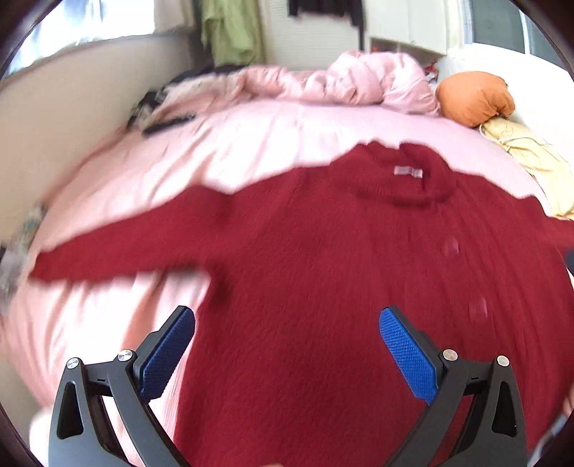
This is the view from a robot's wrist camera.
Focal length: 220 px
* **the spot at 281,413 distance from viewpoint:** 11.8 centimeters
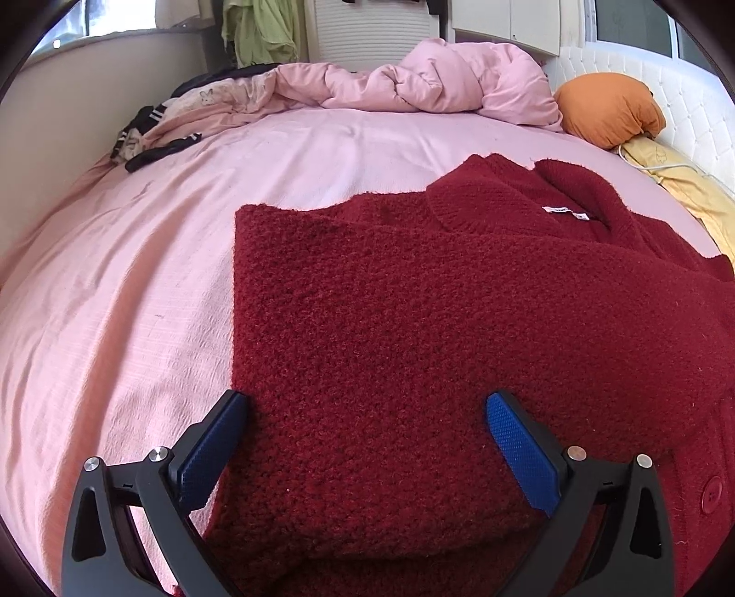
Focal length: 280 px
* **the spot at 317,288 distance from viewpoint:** 12.5 centimeters
